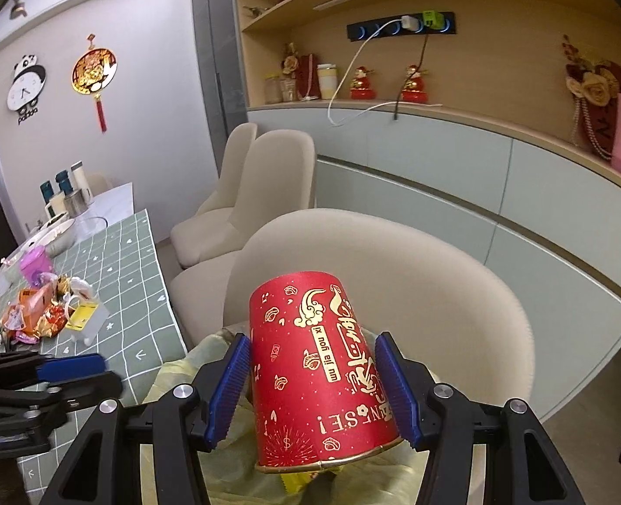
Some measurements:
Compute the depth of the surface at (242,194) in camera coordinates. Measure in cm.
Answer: 98.0cm
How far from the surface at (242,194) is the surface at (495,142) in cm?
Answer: 84.1cm
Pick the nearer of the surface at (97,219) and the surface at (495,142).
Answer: the surface at (495,142)
